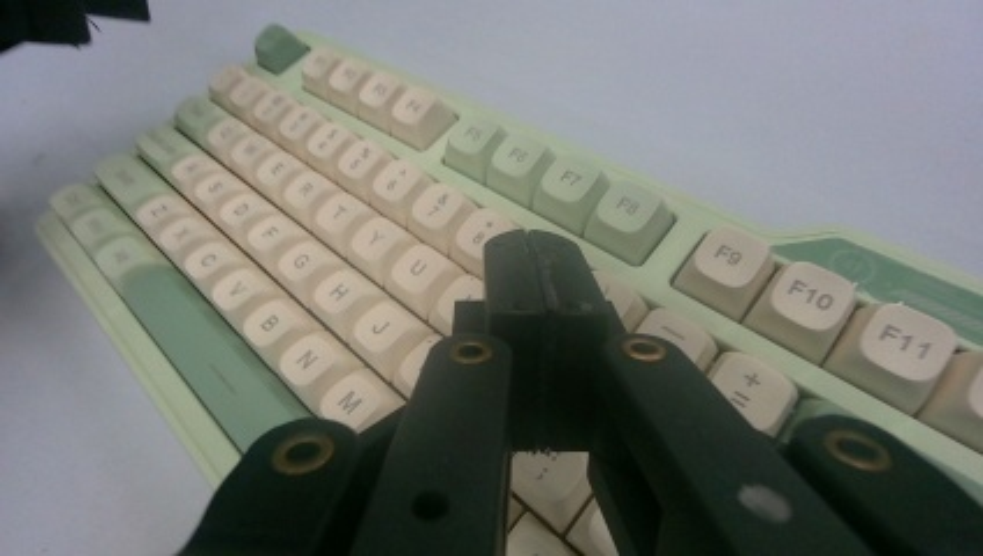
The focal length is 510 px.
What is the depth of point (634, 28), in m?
0.245
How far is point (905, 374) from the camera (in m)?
0.099
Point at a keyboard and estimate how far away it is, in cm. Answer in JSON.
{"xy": [265, 244], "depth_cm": 15.8}
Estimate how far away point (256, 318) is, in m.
0.143
